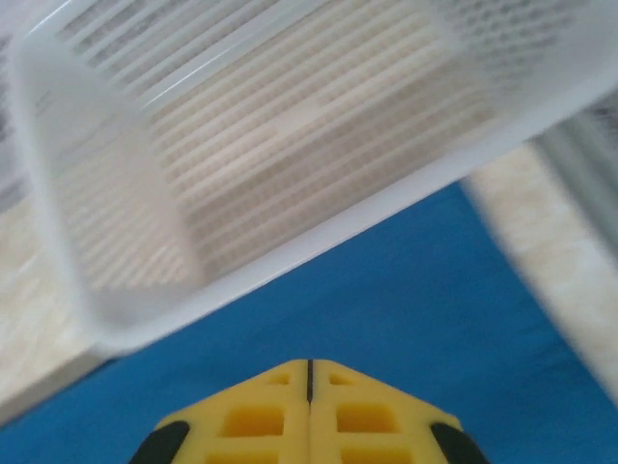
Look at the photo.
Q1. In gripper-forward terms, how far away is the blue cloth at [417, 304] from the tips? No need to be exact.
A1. 0.16 meters.

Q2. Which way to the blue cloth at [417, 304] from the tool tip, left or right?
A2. Right.

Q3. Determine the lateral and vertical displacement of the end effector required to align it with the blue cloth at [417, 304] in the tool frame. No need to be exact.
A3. Right 0.08 meters; down 0.09 meters.

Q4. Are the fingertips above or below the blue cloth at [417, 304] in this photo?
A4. Below.

